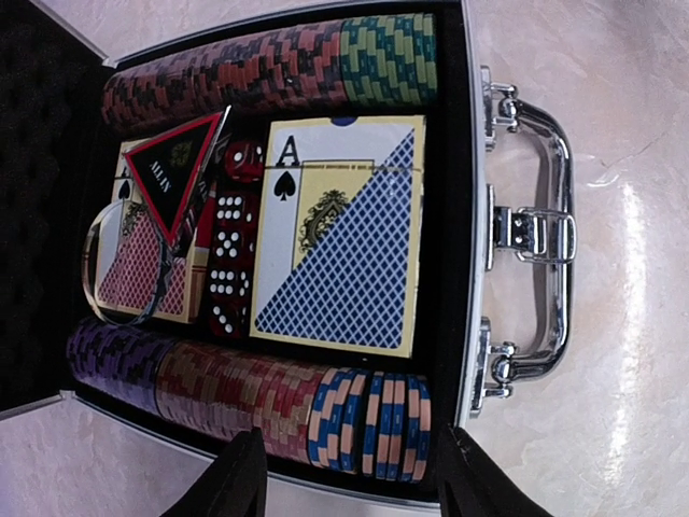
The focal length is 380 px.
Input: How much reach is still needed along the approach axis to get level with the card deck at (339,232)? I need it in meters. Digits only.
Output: 0.067
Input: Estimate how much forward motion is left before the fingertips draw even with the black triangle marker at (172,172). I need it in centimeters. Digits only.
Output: 9.3
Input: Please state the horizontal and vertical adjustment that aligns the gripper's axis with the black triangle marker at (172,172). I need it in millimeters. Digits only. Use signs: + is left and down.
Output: [+77, -54]
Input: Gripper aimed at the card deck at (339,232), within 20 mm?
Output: No
